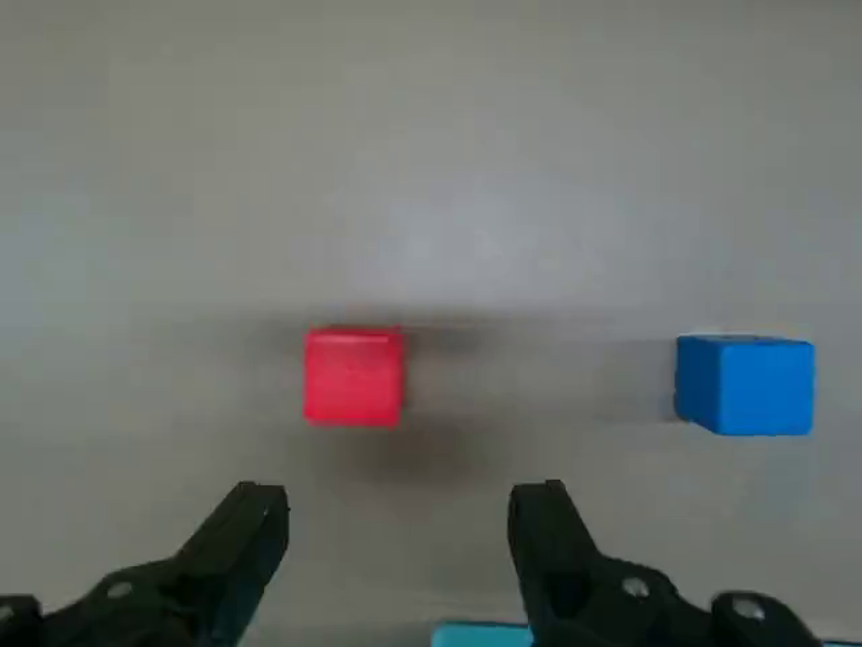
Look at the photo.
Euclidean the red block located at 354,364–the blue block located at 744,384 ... 203 mm
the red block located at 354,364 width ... 52 mm
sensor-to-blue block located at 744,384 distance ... 268 mm
